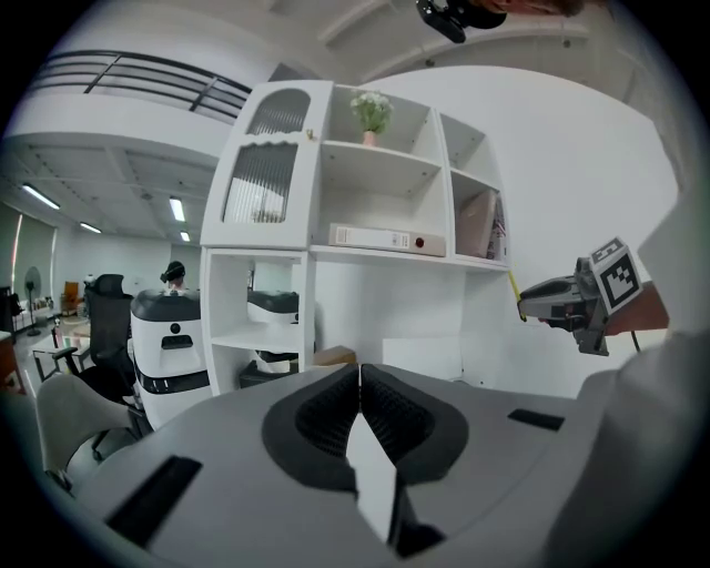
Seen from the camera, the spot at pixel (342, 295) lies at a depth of 135.4 centimetres.
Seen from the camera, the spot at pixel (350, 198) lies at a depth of 64.9 centimetres.
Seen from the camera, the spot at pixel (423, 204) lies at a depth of 58.3 centimetres.
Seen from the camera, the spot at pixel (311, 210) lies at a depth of 39.8 centimetres.
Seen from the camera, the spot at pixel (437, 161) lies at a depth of 46.4 centimetres.
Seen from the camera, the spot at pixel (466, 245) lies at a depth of 53.5 centimetres.
